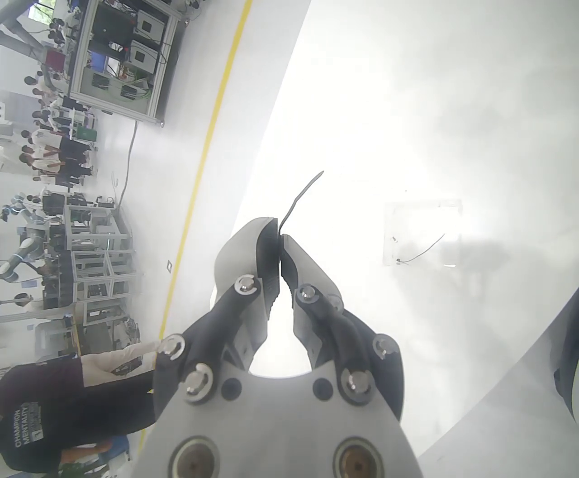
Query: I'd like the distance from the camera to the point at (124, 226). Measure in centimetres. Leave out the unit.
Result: 379.4
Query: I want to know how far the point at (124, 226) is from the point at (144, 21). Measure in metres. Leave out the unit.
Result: 3.032
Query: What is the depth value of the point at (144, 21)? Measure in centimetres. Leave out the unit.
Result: 206.3
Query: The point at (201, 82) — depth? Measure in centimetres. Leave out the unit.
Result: 205.5
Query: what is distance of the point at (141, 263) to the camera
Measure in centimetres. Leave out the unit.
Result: 320.6
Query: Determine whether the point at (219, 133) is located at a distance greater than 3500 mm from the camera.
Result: no
